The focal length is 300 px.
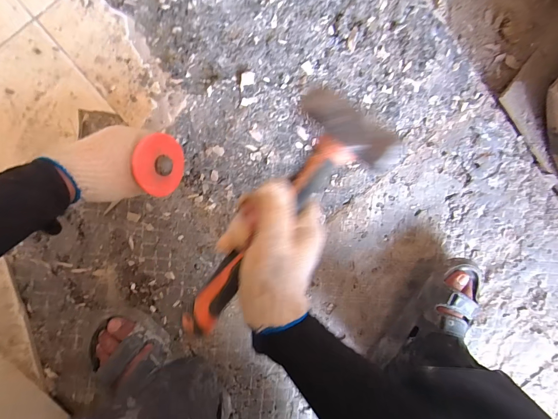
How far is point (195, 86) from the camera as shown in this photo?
459mm

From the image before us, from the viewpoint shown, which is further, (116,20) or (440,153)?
(440,153)

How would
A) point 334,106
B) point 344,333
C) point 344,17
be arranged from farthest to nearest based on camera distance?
point 344,333 → point 344,17 → point 334,106

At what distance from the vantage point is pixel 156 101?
1.458 feet

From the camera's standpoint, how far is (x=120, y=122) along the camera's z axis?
0.445m

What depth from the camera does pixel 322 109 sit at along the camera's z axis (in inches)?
10.22

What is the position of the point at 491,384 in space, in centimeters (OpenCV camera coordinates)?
(26.9, 22.2, 37.6)

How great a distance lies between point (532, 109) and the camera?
1.924 ft

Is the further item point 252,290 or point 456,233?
point 456,233

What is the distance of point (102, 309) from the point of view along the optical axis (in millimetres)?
474

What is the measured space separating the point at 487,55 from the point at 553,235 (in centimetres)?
37.3

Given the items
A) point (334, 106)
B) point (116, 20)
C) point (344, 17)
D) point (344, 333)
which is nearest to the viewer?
point (334, 106)

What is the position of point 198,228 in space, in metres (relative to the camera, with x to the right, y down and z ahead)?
(-0.130, 0.031, 0.480)

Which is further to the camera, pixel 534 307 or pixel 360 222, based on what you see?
pixel 534 307

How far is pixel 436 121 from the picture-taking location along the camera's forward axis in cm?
51.0

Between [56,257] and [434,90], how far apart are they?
0.664m

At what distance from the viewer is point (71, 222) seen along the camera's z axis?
0.457 metres

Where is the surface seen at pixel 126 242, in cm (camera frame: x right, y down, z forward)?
(-24.1, 5.2, 46.8)

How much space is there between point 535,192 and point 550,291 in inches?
8.08

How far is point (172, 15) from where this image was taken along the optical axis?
449mm

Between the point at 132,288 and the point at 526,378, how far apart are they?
0.774 metres

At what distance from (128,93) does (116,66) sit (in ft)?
0.135

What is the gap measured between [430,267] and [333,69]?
0.361 m
